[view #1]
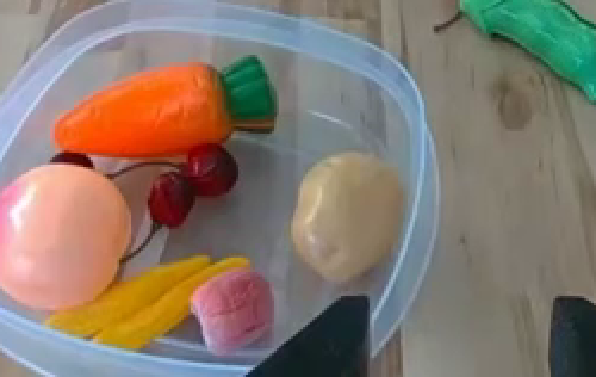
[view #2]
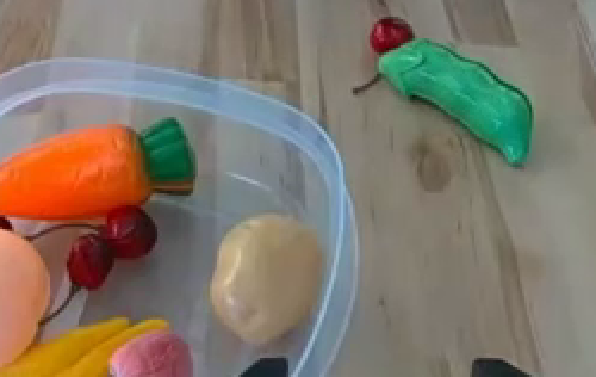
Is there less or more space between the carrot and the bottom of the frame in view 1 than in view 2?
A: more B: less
A: more
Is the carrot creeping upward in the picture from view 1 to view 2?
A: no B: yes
A: no
